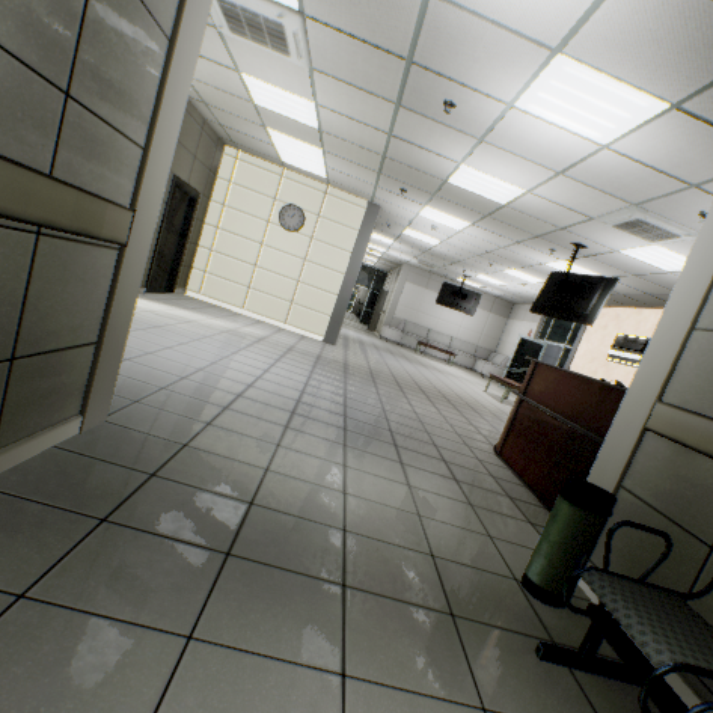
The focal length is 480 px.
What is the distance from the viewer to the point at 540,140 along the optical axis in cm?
509

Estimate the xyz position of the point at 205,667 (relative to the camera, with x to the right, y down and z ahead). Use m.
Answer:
(-0.44, 0.91, 1.35)

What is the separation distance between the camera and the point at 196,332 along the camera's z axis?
6903 mm

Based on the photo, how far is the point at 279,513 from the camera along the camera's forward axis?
95.7 inches

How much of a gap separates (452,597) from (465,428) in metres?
4.54

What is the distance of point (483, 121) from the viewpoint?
17.0 ft

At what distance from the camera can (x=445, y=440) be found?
17.7 ft

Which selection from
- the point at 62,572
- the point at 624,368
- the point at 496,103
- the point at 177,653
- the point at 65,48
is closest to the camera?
the point at 177,653

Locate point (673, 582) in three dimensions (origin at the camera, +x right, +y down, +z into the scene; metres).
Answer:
(1.50, 1.07, 2.11)

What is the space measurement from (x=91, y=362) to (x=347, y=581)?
1.71 metres

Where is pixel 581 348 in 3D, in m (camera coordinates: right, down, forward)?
(6.56, -0.16, 13.76)

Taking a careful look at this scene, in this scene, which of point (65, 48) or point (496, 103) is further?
point (496, 103)

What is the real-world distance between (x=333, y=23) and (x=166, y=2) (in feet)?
8.61

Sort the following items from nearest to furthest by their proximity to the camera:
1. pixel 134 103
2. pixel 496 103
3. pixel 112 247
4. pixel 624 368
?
pixel 134 103, pixel 112 247, pixel 496 103, pixel 624 368

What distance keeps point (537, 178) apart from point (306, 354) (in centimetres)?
442

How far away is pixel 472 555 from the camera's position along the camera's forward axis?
2651mm

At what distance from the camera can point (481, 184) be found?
7120mm

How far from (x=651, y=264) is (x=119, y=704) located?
29.0 feet

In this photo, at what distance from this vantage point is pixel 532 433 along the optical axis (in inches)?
188

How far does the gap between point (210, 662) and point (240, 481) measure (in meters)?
1.31

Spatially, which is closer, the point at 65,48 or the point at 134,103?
the point at 65,48

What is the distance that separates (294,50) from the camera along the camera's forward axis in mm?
5139
